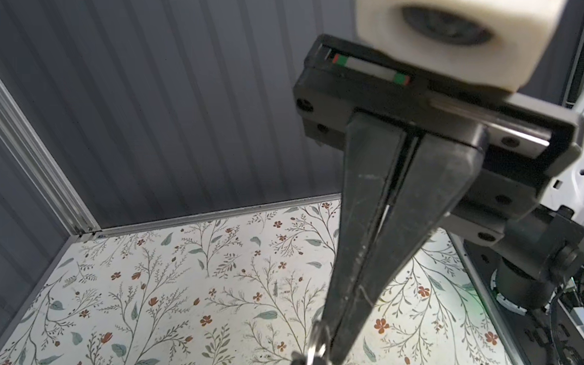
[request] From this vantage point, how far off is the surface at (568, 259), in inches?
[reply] ~12.6 in.
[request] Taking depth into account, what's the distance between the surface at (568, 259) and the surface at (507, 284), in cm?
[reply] ~9.5 cm.
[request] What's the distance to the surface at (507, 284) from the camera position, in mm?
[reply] ~402 mm.
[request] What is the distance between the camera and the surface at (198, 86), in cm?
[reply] ~60.1 cm.
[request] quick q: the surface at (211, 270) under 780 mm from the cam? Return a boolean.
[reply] True
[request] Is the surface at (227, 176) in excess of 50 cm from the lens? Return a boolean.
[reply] True
